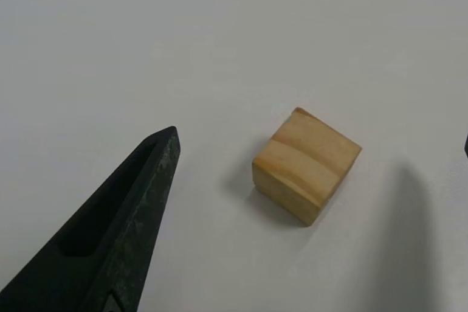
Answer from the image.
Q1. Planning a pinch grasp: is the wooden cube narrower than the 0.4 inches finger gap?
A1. no

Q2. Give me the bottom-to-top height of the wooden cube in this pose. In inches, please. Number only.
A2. 1.0

